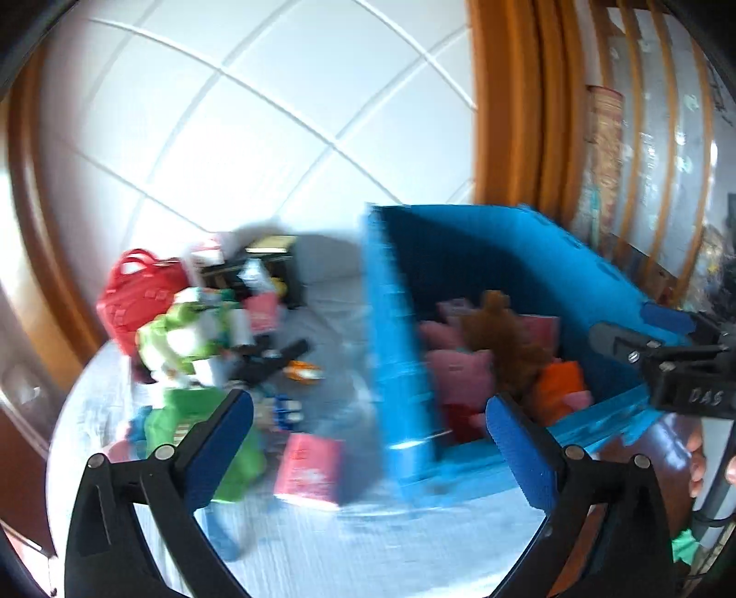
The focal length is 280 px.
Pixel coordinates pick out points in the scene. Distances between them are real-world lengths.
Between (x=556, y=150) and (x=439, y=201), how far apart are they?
0.478 metres

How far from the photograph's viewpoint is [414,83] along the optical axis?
0.622 m

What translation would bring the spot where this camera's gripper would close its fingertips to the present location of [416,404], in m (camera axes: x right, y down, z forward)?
(0.034, 0.028, 0.053)

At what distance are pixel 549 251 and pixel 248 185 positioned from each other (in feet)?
2.558

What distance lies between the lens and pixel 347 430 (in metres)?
0.488

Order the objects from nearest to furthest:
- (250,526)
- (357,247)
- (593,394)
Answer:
(250,526)
(593,394)
(357,247)

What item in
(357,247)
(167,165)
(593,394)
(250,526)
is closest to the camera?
(250,526)

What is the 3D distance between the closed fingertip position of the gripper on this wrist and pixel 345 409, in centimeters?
42.6

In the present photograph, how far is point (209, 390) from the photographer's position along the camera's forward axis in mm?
449

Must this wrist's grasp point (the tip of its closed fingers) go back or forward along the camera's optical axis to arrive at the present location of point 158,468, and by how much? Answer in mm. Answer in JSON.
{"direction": "back", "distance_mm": 77}

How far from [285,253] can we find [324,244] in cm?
18.1

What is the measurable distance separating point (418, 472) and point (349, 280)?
2.583 ft

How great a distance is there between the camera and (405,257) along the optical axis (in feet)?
2.179

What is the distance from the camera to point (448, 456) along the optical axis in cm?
16.0

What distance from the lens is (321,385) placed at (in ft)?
1.894

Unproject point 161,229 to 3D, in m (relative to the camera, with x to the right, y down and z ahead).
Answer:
(-0.631, -0.252, 0.674)

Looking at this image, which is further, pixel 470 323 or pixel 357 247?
pixel 357 247

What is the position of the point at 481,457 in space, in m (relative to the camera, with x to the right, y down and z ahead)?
(0.075, 0.095, 0.157)

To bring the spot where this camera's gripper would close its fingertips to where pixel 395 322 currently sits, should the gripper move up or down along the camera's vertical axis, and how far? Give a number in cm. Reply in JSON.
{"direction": "up", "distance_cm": 2.5}

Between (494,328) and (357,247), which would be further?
(357,247)

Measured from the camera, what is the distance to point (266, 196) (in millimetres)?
728

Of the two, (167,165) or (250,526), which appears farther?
(167,165)

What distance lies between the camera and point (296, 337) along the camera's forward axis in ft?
2.293

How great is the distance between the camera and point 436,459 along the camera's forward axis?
160 mm

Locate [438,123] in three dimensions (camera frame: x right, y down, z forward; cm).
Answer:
(22.0, -57.7, 71.2)

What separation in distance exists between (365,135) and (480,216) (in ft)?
1.307

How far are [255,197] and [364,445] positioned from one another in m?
0.694
